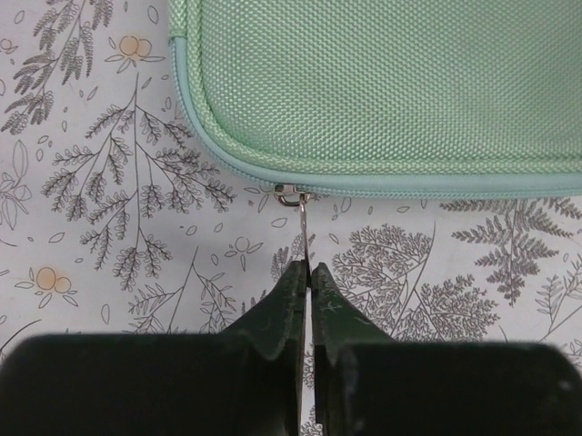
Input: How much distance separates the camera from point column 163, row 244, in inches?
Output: 8.8 inches
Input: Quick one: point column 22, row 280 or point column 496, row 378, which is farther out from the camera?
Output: point column 22, row 280
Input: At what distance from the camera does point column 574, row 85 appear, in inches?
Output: 5.0 inches
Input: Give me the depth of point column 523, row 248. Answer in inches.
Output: 8.4 inches
